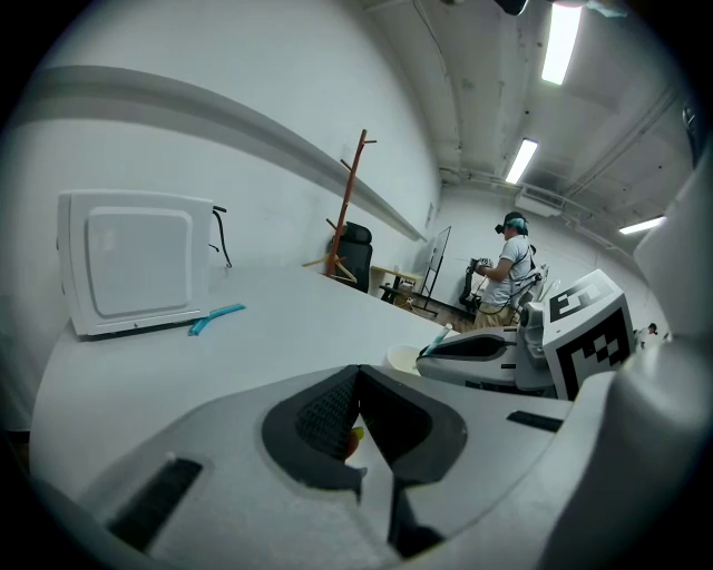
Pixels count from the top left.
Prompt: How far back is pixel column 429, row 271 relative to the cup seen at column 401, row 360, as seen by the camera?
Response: Roughly 12.4 feet

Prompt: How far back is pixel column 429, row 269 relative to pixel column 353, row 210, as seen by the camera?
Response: Roughly 7.8 feet

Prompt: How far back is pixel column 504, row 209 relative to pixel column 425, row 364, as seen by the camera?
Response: Roughly 9.0 feet

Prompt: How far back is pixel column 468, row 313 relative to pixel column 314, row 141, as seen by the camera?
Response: Roughly 8.8 feet

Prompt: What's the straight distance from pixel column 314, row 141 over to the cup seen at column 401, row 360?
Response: Roughly 3.7 feet

